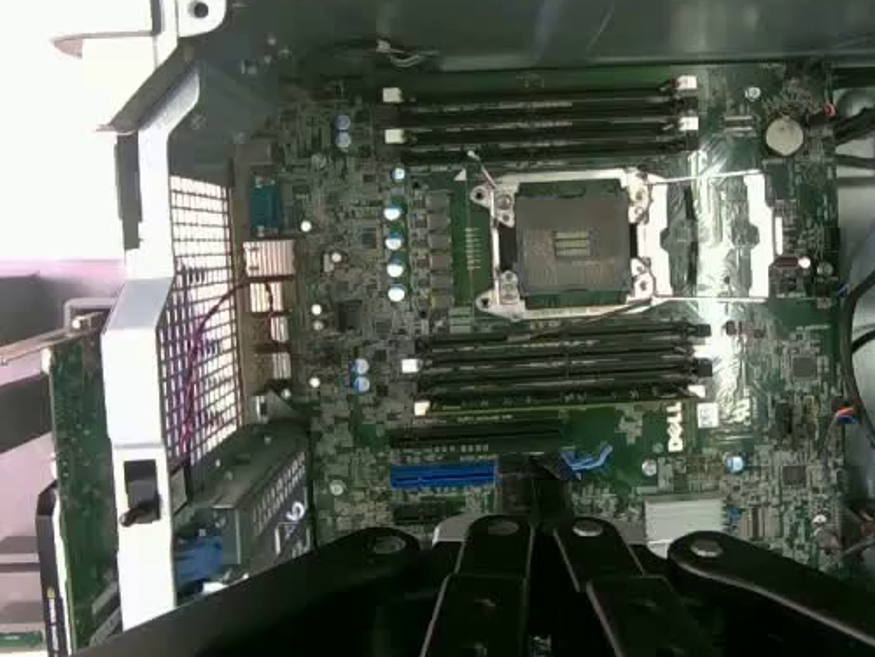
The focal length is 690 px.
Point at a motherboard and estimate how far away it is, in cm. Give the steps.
Pixel: (569, 268)
Edge pixels: (286, 323), (834, 313)
Size in pixels = sqrt((834 - 286)^2 + (323 - 313)^2) = 548 px
Real size: about 28.8 cm
Distance = focal length * real size / size in pixels = 690 * 28.8 / 548 = 36.3 cm
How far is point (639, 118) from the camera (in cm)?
35.6
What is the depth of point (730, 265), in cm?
36.2
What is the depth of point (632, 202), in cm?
35.7
